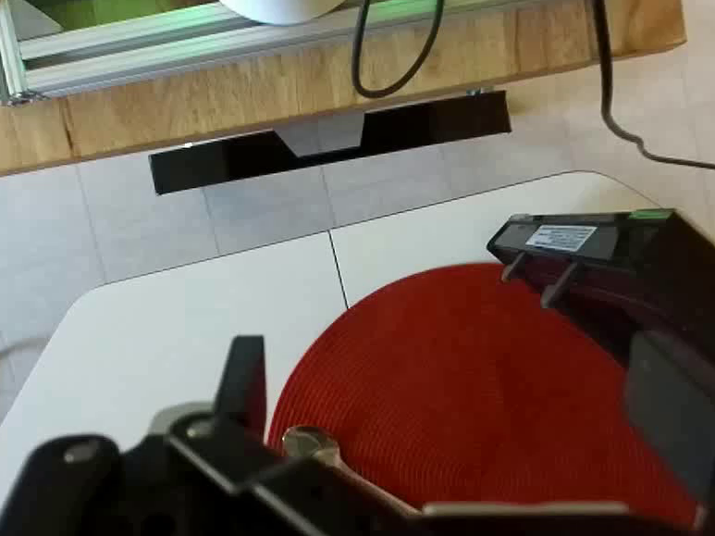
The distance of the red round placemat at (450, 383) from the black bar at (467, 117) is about 69.3 cm.
